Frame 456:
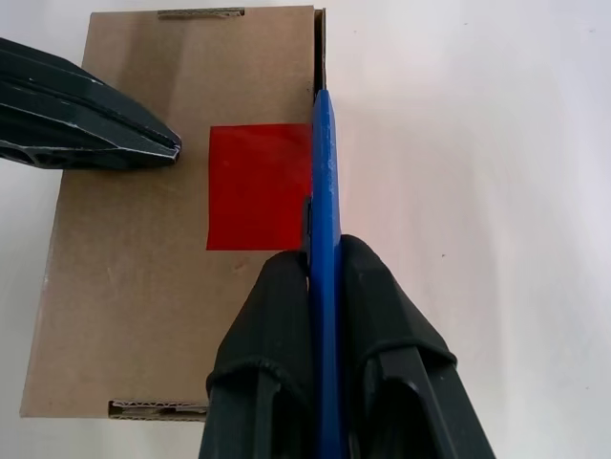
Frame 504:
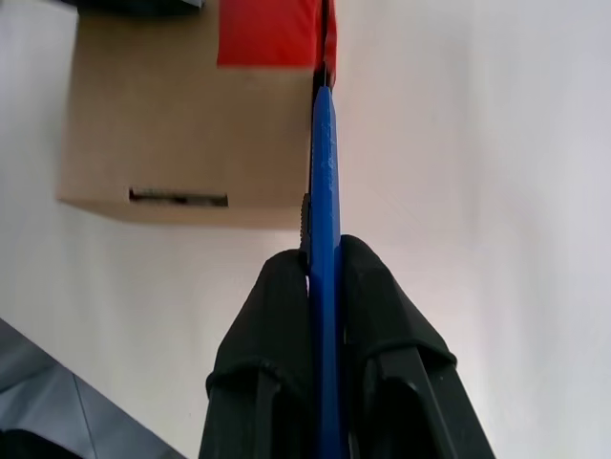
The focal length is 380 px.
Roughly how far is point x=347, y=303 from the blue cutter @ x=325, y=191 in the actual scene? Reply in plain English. The straight-line distance between point x=347, y=303 and the blue cutter @ x=325, y=191 is 0.031 metres.
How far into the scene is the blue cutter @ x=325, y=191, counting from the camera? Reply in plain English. The z-distance from the camera to the blue cutter @ x=325, y=191 is 0.090 metres.
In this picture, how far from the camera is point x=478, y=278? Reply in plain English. Point x=478, y=278 lies at roughly 0.197 metres from the camera.
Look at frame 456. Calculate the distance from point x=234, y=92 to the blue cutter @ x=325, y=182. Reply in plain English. The 3D distance between point x=234, y=92 and the blue cutter @ x=325, y=182 comes to 0.064 metres.
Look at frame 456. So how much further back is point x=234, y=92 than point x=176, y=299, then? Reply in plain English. Subtracting the depth of point x=176, y=299 from that of point x=234, y=92 gives 0.022 metres.
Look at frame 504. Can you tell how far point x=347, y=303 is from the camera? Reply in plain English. Point x=347, y=303 has a depth from the camera of 0.069 metres.
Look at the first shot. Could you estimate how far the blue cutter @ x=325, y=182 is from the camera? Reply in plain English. The estimated depth of the blue cutter @ x=325, y=182 from the camera is 0.091 metres.
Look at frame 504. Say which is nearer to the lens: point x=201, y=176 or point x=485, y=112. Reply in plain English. Of point x=201, y=176 and point x=485, y=112, the camera is closer to point x=201, y=176.
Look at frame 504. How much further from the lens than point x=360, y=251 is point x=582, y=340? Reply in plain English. Point x=582, y=340 sits deeper in the scene than point x=360, y=251, by 0.112 metres.
